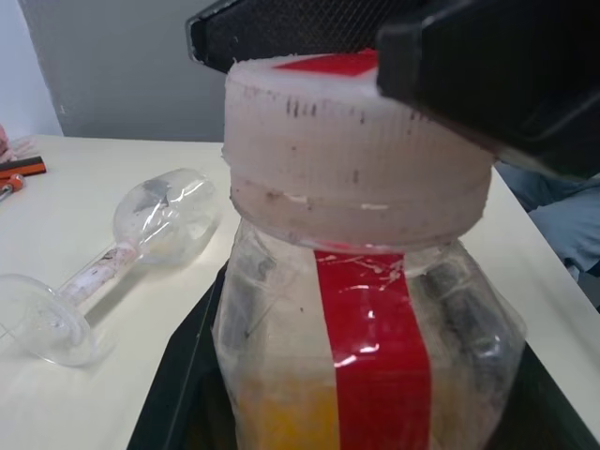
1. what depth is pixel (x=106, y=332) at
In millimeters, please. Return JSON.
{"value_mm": 250}
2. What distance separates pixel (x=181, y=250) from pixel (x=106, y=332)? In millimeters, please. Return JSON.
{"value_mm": 87}
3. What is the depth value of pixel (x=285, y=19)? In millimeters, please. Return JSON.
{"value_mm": 70}
